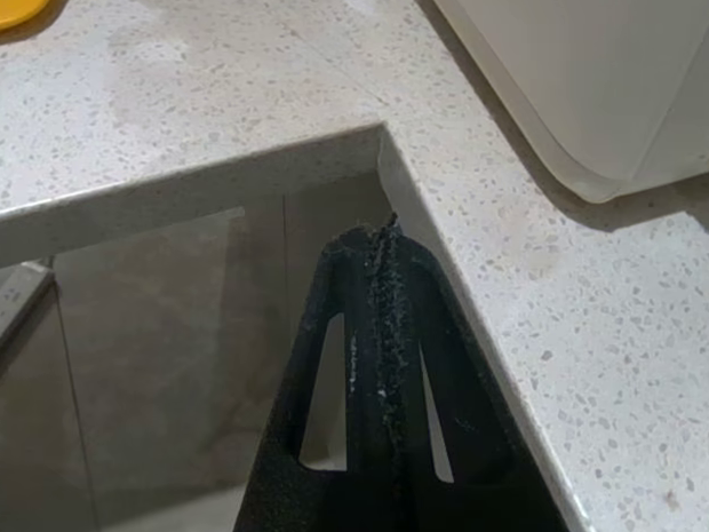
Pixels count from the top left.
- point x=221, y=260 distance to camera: 1325mm.
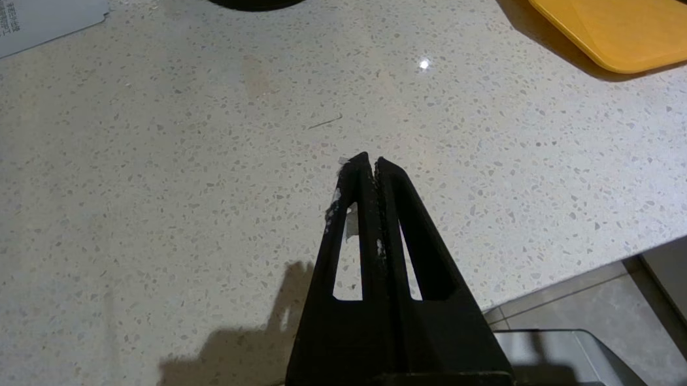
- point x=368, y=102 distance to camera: 306mm.
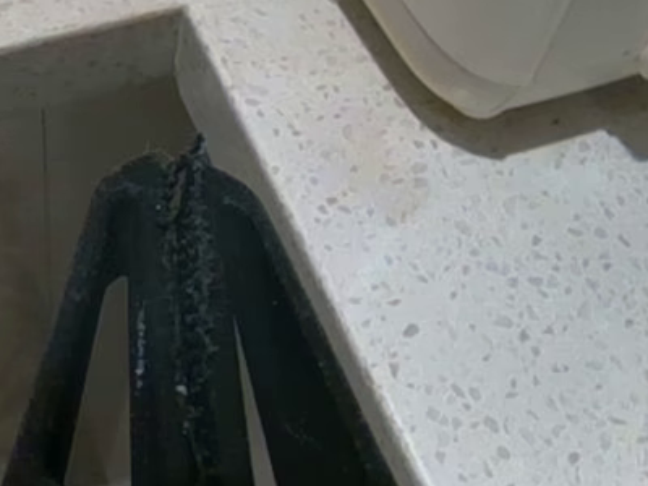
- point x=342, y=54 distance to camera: 353mm.
